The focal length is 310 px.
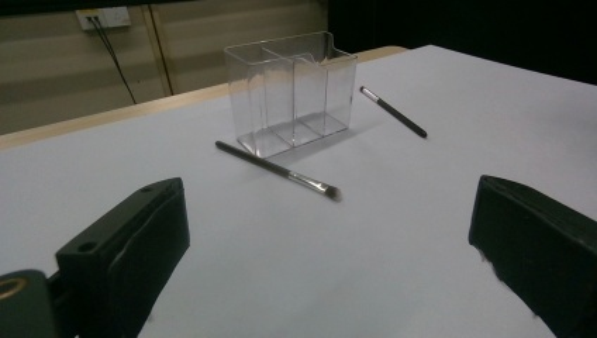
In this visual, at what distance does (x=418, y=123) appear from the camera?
15.03 inches

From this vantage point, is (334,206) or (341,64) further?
(341,64)

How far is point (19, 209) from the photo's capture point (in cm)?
25.9

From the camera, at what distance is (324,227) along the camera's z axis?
0.24 metres

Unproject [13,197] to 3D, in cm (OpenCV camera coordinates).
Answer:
(-25.4, 2.6, 26.9)

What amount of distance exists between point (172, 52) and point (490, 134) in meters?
1.40

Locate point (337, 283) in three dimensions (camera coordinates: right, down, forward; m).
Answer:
(0.025, 0.076, 0.202)

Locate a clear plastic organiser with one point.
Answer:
[293,90]

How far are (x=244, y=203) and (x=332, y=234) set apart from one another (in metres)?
0.08

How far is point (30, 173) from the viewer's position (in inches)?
11.72

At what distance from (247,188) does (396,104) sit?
0.838ft

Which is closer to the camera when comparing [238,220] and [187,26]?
[238,220]

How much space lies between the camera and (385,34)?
4.727ft

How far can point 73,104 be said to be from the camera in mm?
1225

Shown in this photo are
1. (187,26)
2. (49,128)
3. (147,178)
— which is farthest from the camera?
(187,26)

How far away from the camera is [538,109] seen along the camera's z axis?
41.4cm

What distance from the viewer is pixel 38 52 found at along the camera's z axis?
1.09m

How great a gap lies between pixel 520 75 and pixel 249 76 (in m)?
0.50
